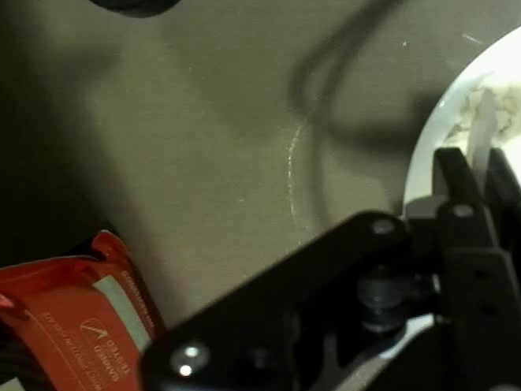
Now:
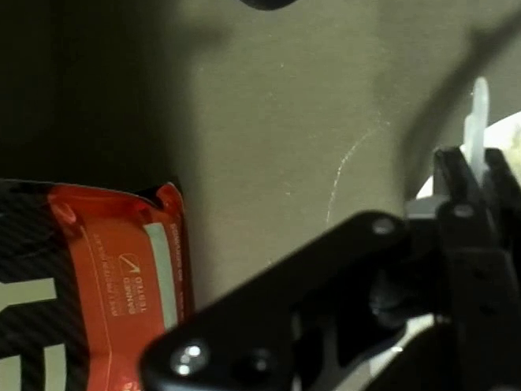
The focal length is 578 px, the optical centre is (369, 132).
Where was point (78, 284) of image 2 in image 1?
[46, 372]
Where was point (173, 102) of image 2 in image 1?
[75, 144]
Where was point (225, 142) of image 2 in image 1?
[151, 168]
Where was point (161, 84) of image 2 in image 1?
[54, 128]
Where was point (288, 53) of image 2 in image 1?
[193, 56]
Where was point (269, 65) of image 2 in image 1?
[175, 73]
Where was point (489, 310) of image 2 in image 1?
on the gripper
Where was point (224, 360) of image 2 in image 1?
on the gripper
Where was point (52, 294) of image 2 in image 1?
out of view
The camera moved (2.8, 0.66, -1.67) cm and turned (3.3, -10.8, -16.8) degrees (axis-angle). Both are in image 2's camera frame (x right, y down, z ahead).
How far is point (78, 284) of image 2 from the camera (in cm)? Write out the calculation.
In image 1: (46, 372)
Lens distortion: small
Corrected for the turn = (46, 372) rotated by (-3.3, 10.8, 16.8) degrees = (116, 306)
Disparity in x = 116 - 78 = 38 px
Pixels from centre = 116 - 369 = -253 px
Depth = (focal length * move right - pixels from centre * move ahead) / disparity = (578 * 2.8 - (-253) * (-1.67)) / 38 = (1618.4 - 422.51) / 38 = 1195.89 / 38 = 31.5 cm
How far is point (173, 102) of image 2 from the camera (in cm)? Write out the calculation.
In image 1: (75, 144)
Lens distortion: small
Corrected for the turn = (75, 144) rotated by (-3.3, 10.8, 16.8) degrees = (204, 111)
Disparity in x = 204 - 173 = 31 px
Pixels from centre = 204 - 369 = -165 px
Depth = (focal length * move right - pixels from centre * move ahead) / disparity = (578 * 2.8 - (-165) * (-1.67)) / 31 = (1618.4 - 275.55) / 31 = 1342.85 / 31 = 43.3 cm
